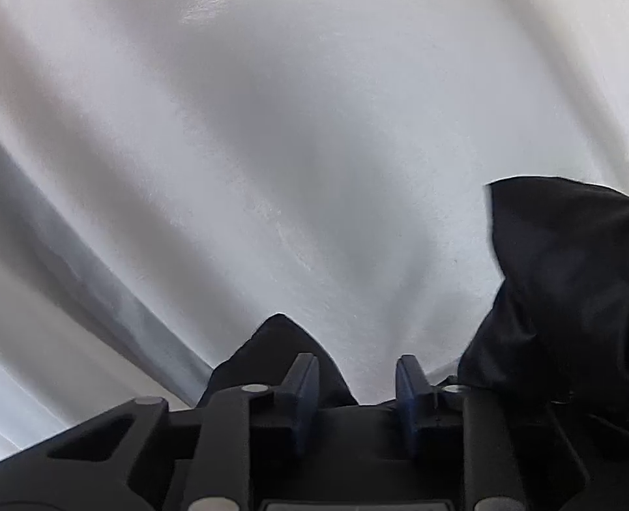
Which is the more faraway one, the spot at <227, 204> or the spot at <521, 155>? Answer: the spot at <227, 204>
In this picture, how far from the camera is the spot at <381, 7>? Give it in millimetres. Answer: 224 mm
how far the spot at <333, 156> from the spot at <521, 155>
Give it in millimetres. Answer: 108 mm
